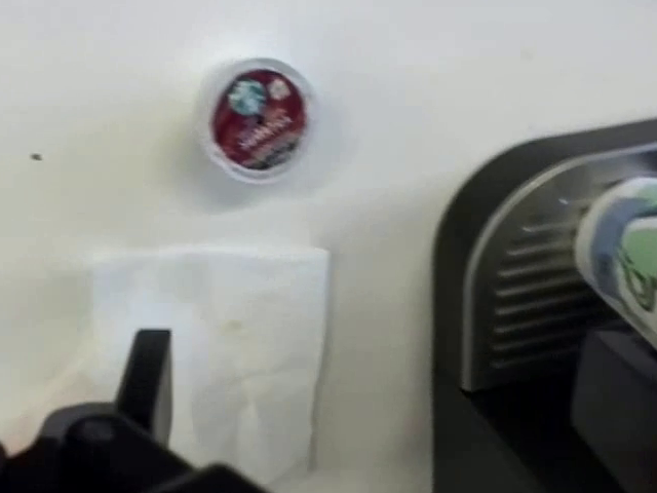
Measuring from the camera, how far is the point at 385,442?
1.507ft

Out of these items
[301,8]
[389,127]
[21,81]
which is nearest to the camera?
[21,81]

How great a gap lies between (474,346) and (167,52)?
8.29 inches

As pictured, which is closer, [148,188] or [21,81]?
[21,81]

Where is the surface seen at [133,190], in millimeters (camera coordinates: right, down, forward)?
(-91, -26, 346)

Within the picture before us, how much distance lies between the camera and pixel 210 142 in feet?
0.994

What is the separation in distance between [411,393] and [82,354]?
0.193 meters

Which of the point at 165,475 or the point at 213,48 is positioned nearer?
the point at 165,475

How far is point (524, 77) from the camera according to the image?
0.390 meters

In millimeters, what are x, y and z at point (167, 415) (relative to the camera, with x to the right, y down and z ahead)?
(-31, 33, 142)

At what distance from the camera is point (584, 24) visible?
39.0 centimetres

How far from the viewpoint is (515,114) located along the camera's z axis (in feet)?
1.303

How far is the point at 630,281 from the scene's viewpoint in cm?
34.9

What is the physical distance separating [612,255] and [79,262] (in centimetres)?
24.7

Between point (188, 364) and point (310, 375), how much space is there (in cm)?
6.8

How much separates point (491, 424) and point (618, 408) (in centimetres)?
25.6

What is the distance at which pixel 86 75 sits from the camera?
0.320 metres

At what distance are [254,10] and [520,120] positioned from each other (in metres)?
0.150

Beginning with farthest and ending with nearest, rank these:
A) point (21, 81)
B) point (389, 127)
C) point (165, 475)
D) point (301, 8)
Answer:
point (389, 127) → point (301, 8) → point (21, 81) → point (165, 475)

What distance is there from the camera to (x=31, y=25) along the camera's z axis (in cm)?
30.5

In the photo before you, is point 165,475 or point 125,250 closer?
point 165,475

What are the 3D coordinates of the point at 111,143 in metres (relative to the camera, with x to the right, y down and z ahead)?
(-0.098, -0.047, 0.334)

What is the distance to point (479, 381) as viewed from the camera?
1.340 ft
